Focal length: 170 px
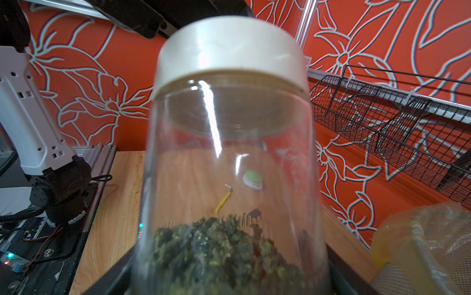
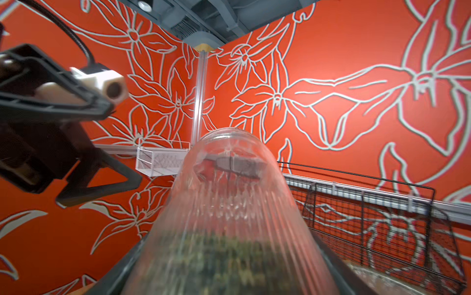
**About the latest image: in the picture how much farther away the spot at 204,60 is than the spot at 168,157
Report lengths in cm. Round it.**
Around 25 cm

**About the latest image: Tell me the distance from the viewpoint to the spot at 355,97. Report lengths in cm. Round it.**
Around 46 cm

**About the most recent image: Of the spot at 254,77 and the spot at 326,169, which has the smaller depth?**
The spot at 326,169

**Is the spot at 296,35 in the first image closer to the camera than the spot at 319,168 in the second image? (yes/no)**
No

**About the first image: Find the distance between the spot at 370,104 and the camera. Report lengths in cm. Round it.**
Around 49 cm

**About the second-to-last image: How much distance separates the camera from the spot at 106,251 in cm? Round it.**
Around 35 cm

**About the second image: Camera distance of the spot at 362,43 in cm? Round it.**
Around 45 cm

